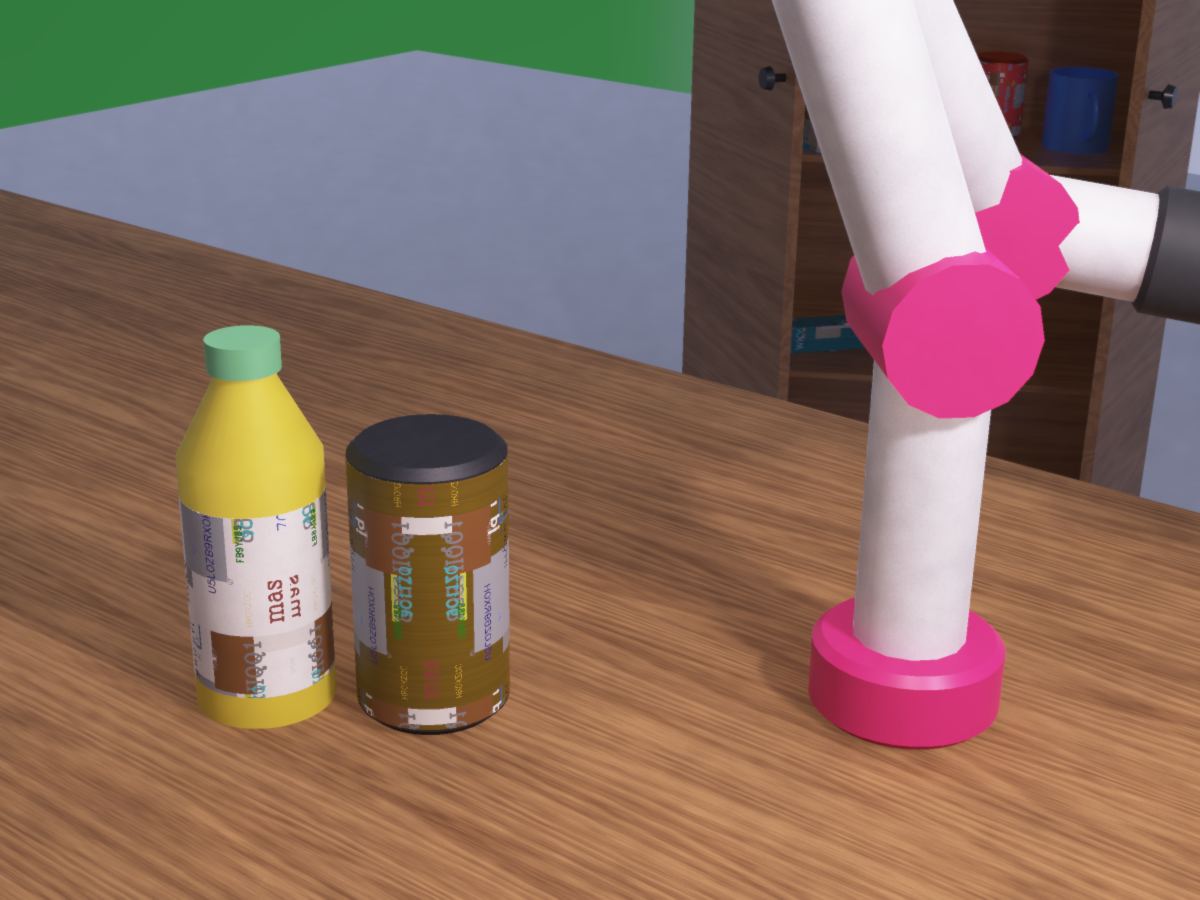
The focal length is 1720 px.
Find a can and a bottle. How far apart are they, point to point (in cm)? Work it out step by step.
Can: at (429, 572), depth: about 68.7 cm
Bottle: at (255, 541), depth: about 69.0 cm
Gap in the image plane: about 7.1 cm
Depth gap = 69.0 - 68.7 = 0.3 cm
Straight-line distance = sqrt(gap in the image plane^2 + depth gap^2) = sqrt(7.1^2 + 0.3^2) = 7.1 cm
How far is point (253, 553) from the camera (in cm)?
69.2
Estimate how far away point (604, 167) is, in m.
4.83
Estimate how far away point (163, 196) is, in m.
4.47
